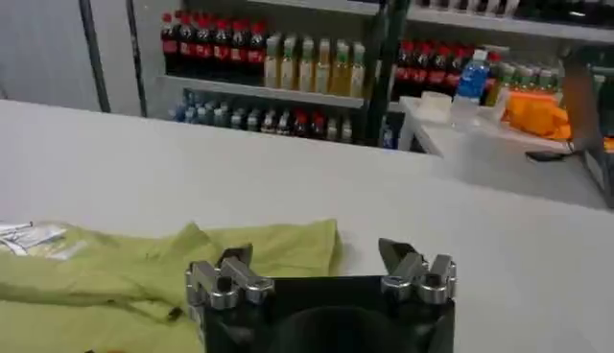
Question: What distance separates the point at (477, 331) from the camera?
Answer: 0.293 meters.

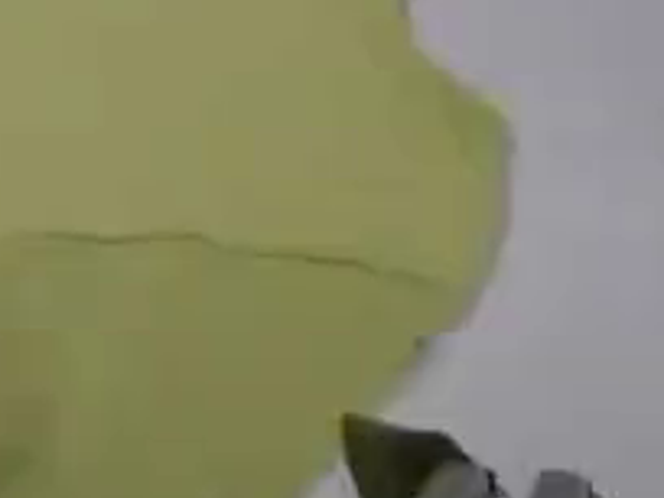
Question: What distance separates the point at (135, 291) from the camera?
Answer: 0.307 meters.

